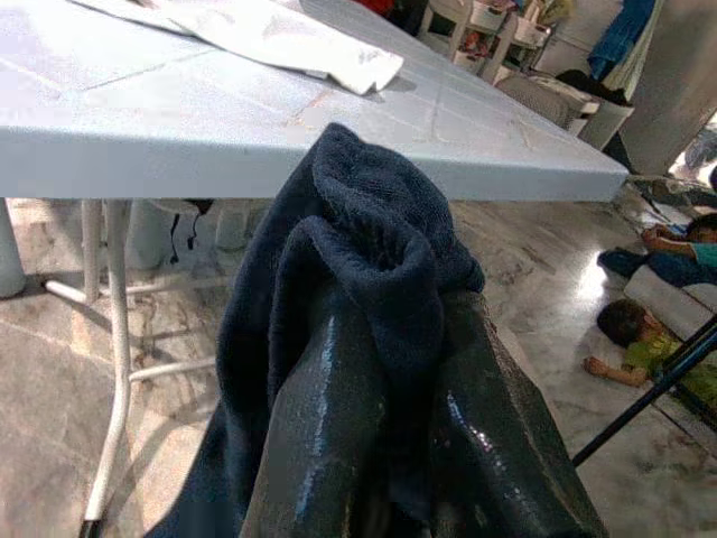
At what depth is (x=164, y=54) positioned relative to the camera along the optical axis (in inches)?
15.14

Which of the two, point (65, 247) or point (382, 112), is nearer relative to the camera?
point (382, 112)

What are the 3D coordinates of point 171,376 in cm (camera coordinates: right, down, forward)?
(-43.5, 24.3, 101.6)

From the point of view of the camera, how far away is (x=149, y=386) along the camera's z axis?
981 millimetres

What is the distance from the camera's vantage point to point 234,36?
1.500ft

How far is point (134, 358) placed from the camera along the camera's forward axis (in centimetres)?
101.3

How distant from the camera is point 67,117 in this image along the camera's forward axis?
0.812 ft

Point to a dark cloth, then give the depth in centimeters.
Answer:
(370, 224), 7.3 centimeters

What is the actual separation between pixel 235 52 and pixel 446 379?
47.4cm

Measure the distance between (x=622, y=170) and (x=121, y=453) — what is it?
3.244ft

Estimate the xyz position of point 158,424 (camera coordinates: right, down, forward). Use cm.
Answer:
(-42.7, 32.3, 92.9)

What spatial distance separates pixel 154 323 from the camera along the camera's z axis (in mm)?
1110

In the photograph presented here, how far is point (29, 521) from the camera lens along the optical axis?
0.743 m

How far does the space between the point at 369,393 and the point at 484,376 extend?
0.63 inches

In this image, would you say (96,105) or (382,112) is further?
(382,112)

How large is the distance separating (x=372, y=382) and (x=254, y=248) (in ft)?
0.143

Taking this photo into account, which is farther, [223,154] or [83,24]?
[83,24]

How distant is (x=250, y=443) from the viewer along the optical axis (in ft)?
0.338
